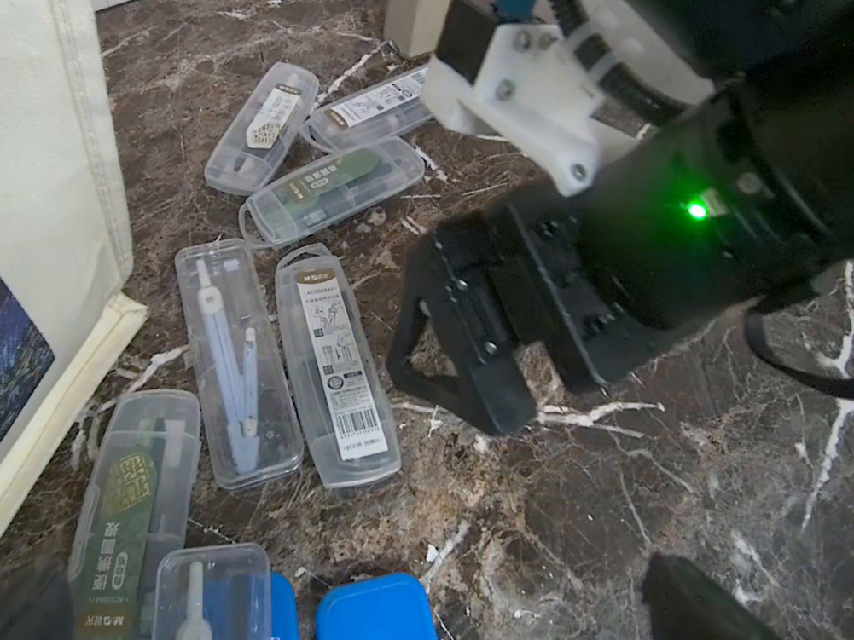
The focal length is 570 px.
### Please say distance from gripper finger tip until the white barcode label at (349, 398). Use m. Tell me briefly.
0.204 m, roughly.

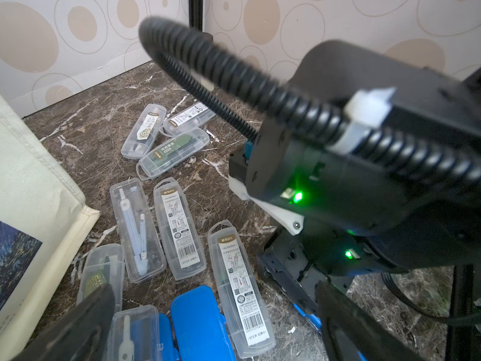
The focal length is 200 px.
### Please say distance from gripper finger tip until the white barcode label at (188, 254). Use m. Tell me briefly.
0.161 m, roughly.

